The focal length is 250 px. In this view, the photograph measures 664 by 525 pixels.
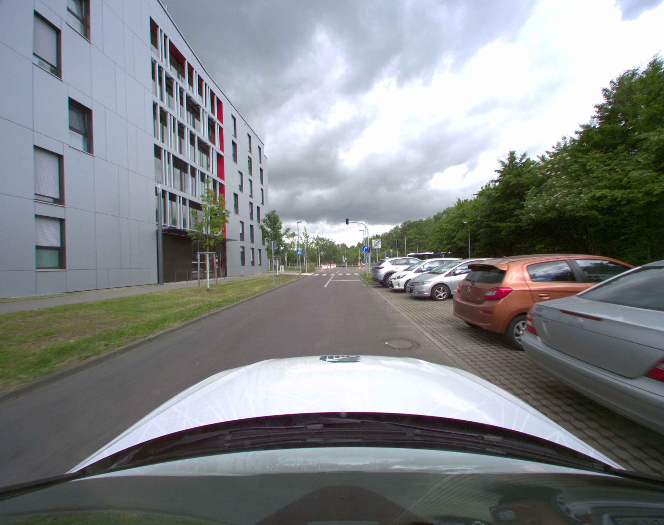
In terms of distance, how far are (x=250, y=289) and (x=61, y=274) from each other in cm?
787

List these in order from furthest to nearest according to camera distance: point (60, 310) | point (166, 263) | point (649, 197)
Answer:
point (166, 263) > point (649, 197) > point (60, 310)

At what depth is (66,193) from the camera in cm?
1123

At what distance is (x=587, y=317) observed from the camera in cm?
214

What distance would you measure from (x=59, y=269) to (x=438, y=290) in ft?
52.6

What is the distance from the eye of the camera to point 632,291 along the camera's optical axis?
8.06 feet

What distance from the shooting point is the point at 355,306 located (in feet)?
27.6

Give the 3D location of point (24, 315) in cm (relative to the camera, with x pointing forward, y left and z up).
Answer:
(547, 688, -119)

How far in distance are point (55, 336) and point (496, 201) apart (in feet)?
61.5

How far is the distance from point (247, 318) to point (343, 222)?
20281 mm

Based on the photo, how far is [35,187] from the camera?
1014 centimetres

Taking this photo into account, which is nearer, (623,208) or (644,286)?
(644,286)

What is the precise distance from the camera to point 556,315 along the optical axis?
241 cm

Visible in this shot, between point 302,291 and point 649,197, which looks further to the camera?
point 302,291

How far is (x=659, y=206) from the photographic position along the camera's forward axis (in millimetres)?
8073

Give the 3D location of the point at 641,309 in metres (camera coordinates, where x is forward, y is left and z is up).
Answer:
(1.95, -2.39, -0.38)

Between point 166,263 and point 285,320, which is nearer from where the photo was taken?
point 285,320

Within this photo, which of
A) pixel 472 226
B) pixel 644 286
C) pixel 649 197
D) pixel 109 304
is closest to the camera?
pixel 644 286

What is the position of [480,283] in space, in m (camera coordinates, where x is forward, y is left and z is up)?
(4.41, -2.56, -0.39)

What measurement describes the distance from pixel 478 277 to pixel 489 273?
0.24 metres

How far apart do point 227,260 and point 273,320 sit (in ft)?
66.7

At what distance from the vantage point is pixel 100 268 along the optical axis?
492 inches

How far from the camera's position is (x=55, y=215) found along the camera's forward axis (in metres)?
10.7
